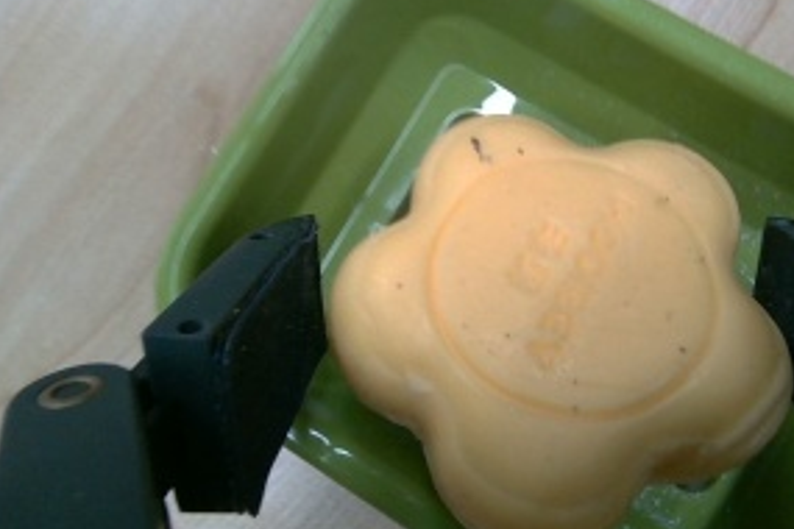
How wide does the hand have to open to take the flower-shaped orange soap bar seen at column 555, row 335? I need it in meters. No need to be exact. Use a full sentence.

To fit around the flower-shaped orange soap bar seen at column 555, row 335, the fingers should spread 0.05 m.

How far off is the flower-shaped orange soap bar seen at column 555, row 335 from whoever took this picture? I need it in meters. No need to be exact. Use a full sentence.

In this image, the depth of the flower-shaped orange soap bar seen at column 555, row 335 is roughly 0.07 m.

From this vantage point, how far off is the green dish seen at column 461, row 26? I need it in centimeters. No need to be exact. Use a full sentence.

Seen from the camera, the green dish seen at column 461, row 26 lies at a depth of 11 cm.

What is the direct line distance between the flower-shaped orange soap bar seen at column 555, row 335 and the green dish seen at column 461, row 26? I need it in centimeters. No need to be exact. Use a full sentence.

Measured point to point, the flower-shaped orange soap bar seen at column 555, row 335 and the green dish seen at column 461, row 26 are 7 cm apart.

